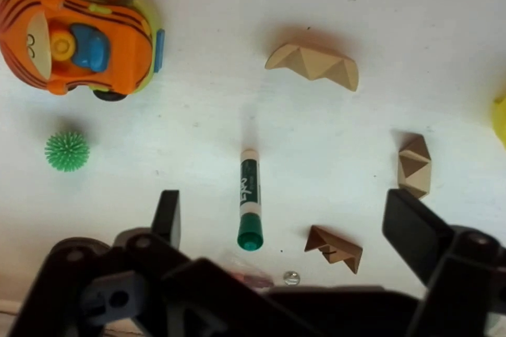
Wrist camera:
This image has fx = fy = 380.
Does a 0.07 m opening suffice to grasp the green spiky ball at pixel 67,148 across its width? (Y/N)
Y.
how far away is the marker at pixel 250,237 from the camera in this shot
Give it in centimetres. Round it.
26 cm.
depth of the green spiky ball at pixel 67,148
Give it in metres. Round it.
0.34 m.
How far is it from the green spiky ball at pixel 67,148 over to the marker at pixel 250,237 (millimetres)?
183 mm.
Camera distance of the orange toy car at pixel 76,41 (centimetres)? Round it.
28 cm.
